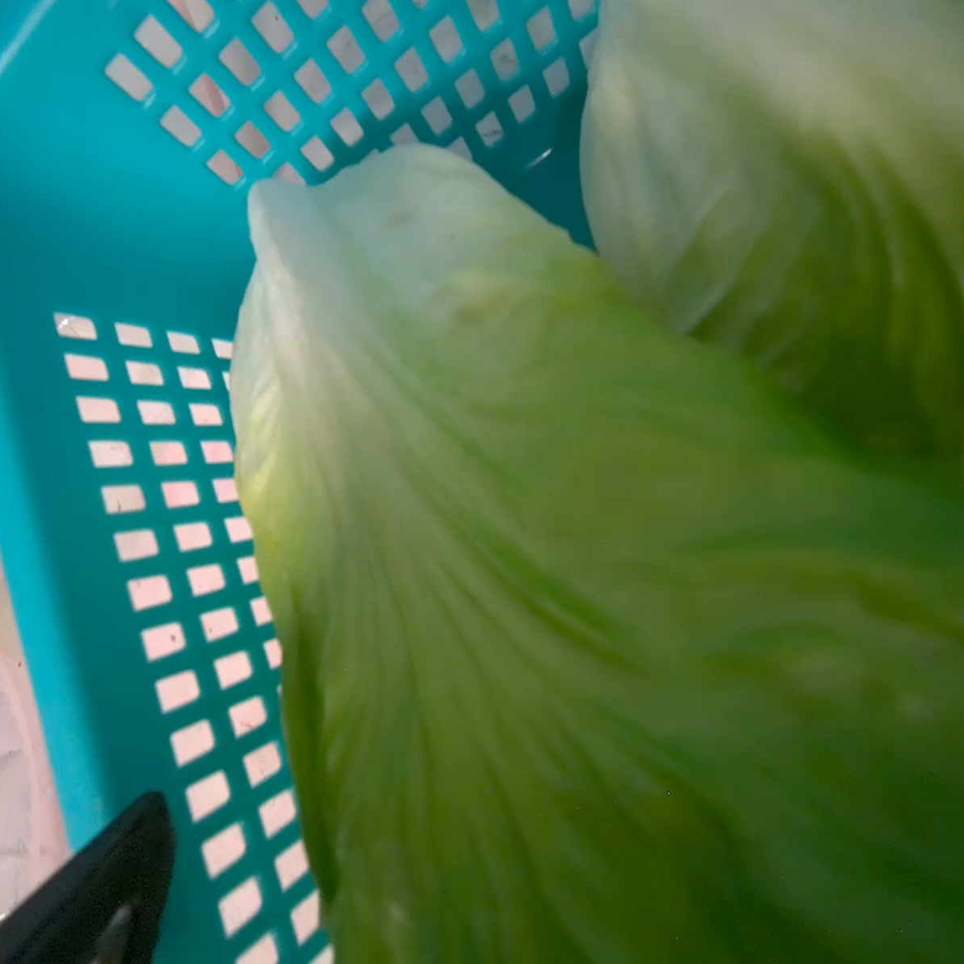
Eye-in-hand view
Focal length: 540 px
Which one is closer to the fingertips here, the teal basket at pixel [116, 115] or the cabbage at pixel [888, 189]?
(A) the cabbage
(B) the teal basket
Answer:
(A)
